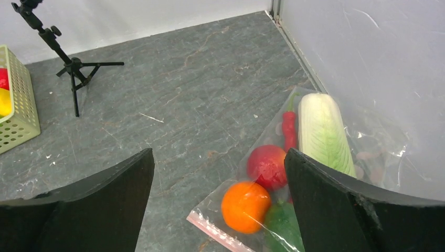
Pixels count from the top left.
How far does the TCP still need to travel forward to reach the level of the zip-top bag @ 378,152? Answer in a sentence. Depth-wise, along the approach, the zip-top bag @ 378,152 lies in front of the fingers by 13.4 cm.
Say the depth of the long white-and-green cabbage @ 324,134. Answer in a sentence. From the viewpoint of this photo, the long white-and-green cabbage @ 324,134 is 35.9 cm away.
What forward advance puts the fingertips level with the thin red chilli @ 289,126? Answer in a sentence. Only counting the approach direction, the thin red chilli @ 289,126 is forward of the fingertip plane by 18.3 cm.
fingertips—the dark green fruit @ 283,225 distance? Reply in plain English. Distance from the fingertips to the dark green fruit @ 283,225: 19.2 cm.
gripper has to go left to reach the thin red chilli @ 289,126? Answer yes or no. No
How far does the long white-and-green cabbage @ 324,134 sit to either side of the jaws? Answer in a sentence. The sideways correction needed to align the end effector with the long white-and-green cabbage @ 324,134 is 16.5 cm right.
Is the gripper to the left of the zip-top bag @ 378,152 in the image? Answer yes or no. Yes
